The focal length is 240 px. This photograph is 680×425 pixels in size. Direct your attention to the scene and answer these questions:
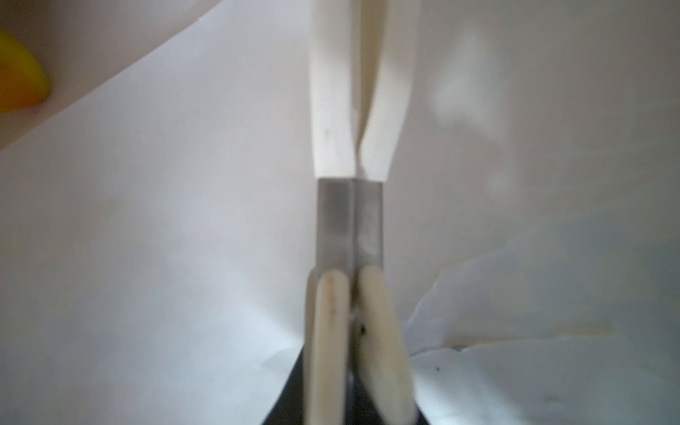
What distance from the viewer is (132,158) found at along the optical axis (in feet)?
0.396

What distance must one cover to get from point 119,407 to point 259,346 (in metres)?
0.125

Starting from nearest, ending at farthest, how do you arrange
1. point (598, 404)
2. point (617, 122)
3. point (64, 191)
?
point (617, 122)
point (598, 404)
point (64, 191)

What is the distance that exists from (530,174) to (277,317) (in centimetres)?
12.9

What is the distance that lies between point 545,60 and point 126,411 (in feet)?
0.962

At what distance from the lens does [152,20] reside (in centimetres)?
10.5

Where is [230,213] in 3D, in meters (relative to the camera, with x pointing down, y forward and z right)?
(0.004, 0.117, -0.056)

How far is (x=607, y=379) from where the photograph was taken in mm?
105

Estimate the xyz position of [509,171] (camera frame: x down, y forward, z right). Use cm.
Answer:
(-1.2, 9.4, 6.5)

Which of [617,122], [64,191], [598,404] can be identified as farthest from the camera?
[64,191]

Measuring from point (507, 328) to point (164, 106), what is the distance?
184 mm

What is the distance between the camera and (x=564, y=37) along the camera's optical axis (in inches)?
3.27

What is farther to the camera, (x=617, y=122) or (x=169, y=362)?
(x=169, y=362)

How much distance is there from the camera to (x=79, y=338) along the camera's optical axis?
155 mm

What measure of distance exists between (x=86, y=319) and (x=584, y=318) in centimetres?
27.0

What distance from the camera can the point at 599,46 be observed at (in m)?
0.082

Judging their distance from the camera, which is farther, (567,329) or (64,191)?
(64,191)

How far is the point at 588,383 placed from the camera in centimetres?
10.7

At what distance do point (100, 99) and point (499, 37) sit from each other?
179 mm

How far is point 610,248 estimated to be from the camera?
3.69 inches

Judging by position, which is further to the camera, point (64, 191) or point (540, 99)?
point (64, 191)

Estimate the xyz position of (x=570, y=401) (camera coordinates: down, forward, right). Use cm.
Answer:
(8.5, 11.0, 10.4)

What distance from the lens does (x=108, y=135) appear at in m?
0.120
